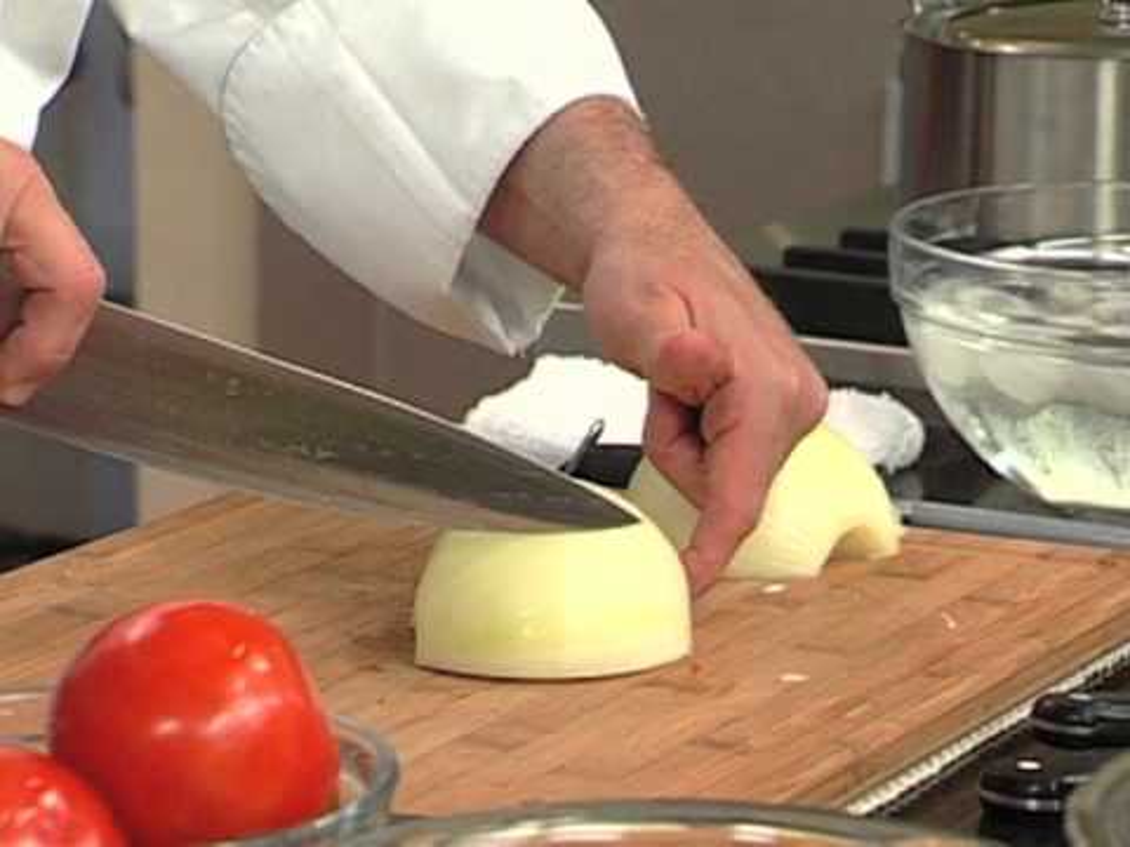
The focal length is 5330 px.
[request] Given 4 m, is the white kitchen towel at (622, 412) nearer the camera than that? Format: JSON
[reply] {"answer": true}
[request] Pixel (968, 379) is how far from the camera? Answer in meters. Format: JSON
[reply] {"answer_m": 2.032}
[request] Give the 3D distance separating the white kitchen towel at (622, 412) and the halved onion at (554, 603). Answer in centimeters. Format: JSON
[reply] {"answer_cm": 24.0}
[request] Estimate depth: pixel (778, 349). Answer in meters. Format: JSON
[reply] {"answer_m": 1.967}
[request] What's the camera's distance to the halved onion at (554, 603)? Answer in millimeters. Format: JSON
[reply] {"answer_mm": 1908}
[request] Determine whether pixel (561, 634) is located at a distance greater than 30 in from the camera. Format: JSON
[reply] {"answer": true}
